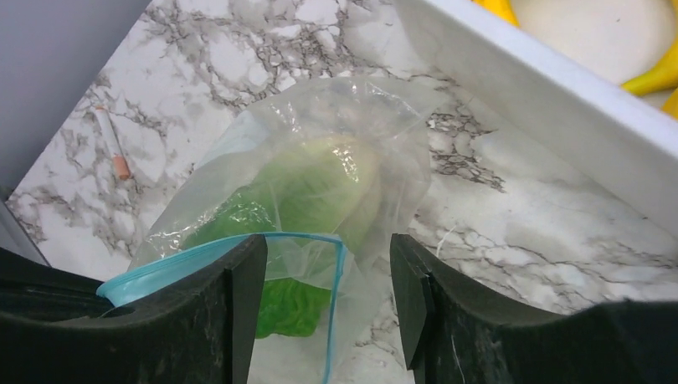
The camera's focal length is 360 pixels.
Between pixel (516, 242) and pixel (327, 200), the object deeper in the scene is pixel (516, 242).
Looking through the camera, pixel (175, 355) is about 68 mm away.
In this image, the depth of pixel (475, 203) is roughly 315 mm.
